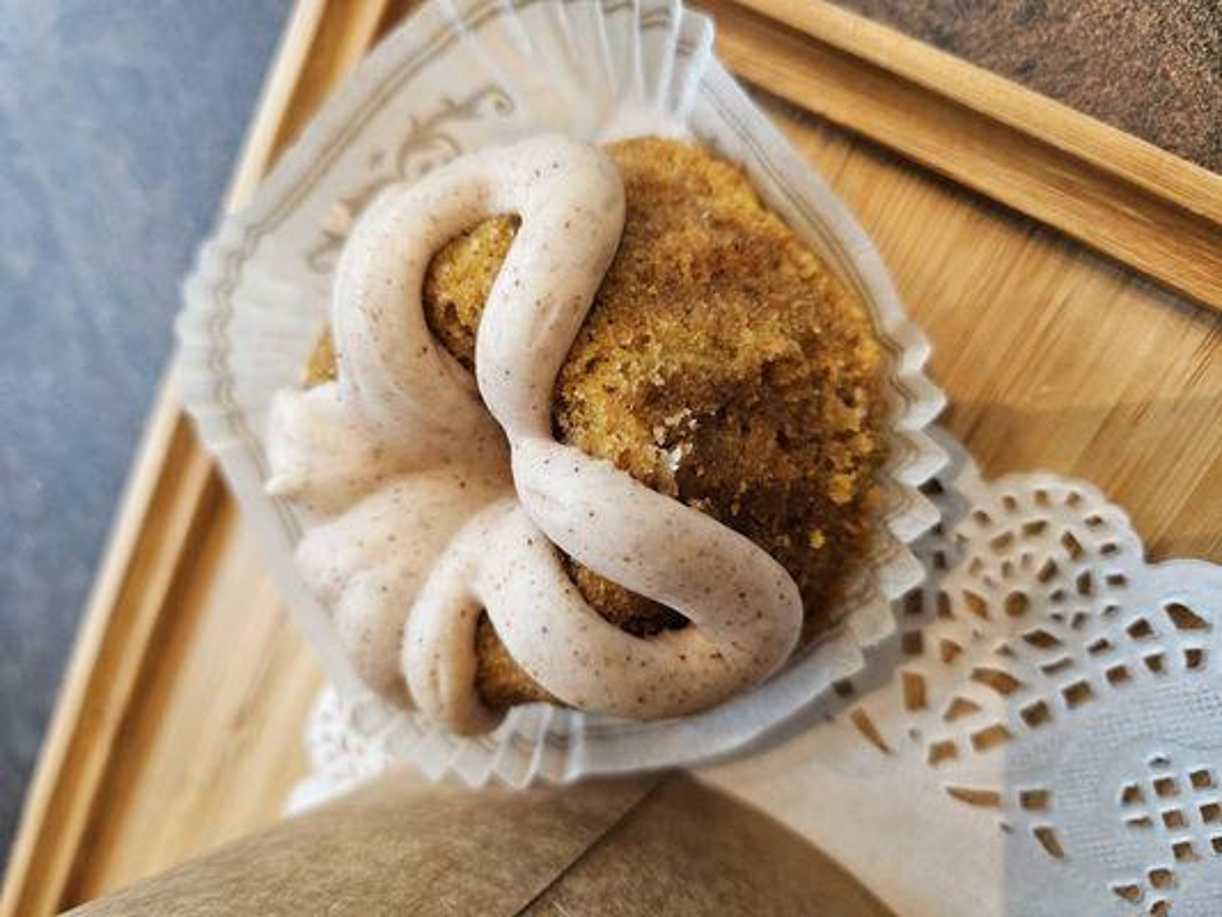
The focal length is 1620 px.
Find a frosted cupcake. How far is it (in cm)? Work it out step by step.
Pixel: (581, 436)
Opposite edges: (310, 588), (847, 290)
Apparent size = √((847 − 310)² + (588 − 290)²) = 614 px
Physical size ≈ 7.0 cm
Distance = focal length × physical size / apparent size = 1620 × 7.0 / 614 = 18.5 cm
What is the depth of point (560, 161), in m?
0.183
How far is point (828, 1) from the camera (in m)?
0.199
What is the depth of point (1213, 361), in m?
0.188
